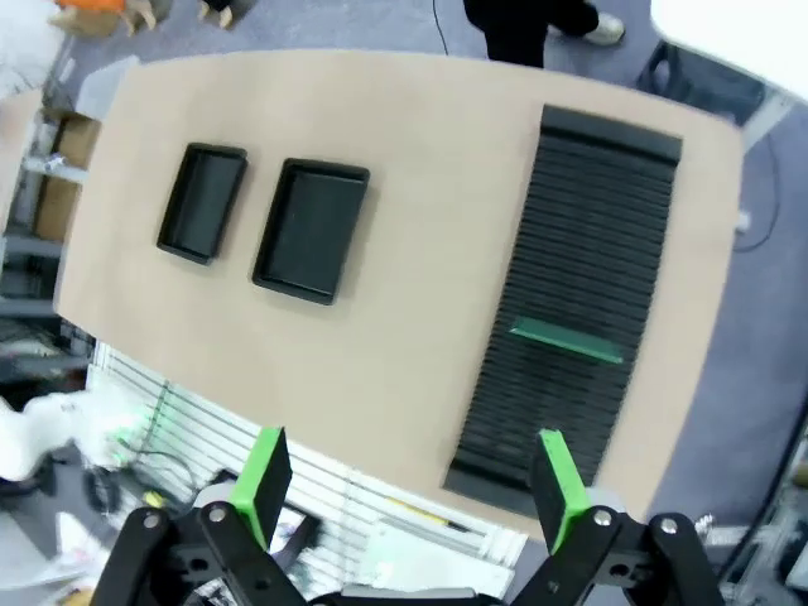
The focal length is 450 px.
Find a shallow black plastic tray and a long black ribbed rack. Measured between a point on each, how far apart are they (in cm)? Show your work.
Shallow black plastic tray: at (318, 195), depth ≈ 62.8 cm
Long black ribbed rack: at (590, 239), depth ≈ 50.0 cm
Offset across the image ≈ 35.3 cm
Depth offset = 62.8 - 50.0 = 12.8 cm
Distance = √(offset across the image² + depth offset²) = √(35.3² + 12.8²) = 37.5 cm
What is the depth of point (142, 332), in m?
0.728
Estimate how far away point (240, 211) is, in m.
0.669
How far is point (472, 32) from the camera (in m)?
1.427
